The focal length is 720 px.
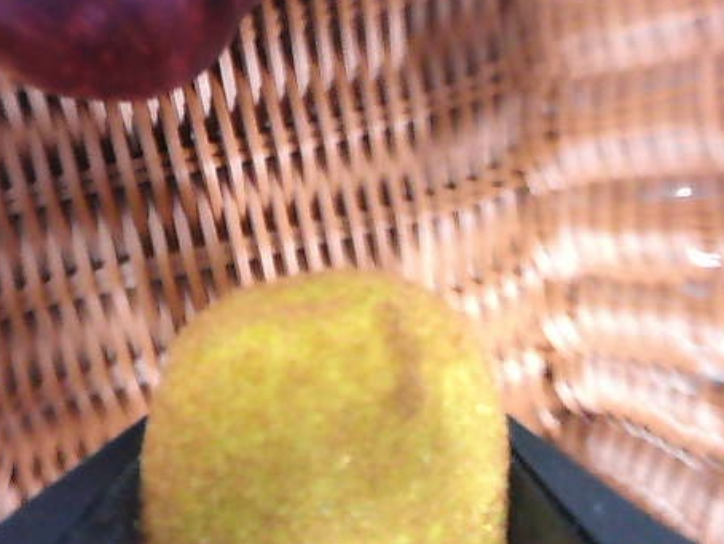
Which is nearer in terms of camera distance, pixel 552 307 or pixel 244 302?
pixel 244 302

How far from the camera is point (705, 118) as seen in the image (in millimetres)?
125

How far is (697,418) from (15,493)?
146mm

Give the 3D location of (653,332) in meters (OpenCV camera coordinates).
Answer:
(0.058, 0.012, 0.149)

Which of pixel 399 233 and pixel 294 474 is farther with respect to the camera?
pixel 399 233

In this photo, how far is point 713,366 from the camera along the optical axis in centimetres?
14.0

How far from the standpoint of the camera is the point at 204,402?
0.320 ft

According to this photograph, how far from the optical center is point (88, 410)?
0.524ft

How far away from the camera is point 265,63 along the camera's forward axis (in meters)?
0.149

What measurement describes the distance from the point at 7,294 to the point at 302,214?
0.212 feet

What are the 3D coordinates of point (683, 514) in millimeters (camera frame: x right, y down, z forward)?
(67, 51, 157)

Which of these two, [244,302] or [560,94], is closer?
[244,302]

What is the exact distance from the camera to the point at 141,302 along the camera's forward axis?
15.6 centimetres

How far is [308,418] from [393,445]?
1.2 centimetres

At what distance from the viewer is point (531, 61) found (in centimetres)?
15.1

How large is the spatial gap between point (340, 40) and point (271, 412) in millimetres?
88

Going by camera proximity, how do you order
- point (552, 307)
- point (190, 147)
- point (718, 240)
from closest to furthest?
point (718, 240) → point (190, 147) → point (552, 307)

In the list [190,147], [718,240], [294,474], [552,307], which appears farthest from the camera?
[552,307]

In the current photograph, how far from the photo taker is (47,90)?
4.26 inches

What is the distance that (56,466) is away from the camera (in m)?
0.161

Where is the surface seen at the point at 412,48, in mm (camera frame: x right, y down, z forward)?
(11, -48, 155)

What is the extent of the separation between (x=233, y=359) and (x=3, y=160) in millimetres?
78

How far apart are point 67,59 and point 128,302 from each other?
6.7 centimetres
